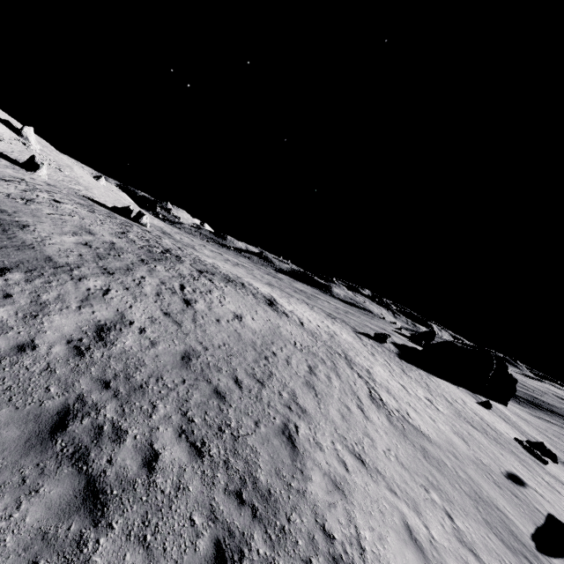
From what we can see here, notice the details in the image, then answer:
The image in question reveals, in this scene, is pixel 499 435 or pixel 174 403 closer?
pixel 174 403

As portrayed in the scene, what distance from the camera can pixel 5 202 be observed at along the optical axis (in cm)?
1495

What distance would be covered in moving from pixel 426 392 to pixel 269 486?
78.2 ft

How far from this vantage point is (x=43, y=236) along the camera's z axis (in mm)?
12766

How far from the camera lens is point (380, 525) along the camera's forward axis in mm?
7320

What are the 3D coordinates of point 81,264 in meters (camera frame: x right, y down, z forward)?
(-8.46, -0.73, 11.91)

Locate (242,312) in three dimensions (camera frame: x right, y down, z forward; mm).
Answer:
(-2377, 1843, 17094)

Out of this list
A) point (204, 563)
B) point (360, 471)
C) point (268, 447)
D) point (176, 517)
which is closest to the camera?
point (204, 563)

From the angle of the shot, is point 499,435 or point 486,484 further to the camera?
point 499,435

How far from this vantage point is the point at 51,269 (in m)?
10.3

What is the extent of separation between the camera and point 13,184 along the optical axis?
20.2 m

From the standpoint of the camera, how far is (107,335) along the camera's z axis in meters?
8.62

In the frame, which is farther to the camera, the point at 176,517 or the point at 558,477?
the point at 558,477

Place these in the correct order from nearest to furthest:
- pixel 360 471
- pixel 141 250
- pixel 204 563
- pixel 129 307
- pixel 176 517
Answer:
pixel 204 563 < pixel 176 517 < pixel 360 471 < pixel 129 307 < pixel 141 250

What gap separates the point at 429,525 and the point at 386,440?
3.71m

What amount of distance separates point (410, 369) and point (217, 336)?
26410 mm

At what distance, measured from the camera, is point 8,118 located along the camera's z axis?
183 ft

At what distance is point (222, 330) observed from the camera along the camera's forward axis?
13.0 metres

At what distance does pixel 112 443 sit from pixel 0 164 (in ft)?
129

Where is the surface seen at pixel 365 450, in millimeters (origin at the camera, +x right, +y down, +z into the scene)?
(3029, 6139, 10258)

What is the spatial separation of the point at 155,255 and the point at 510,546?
2310 cm

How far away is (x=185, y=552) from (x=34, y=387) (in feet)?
14.9

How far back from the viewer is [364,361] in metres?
22.7
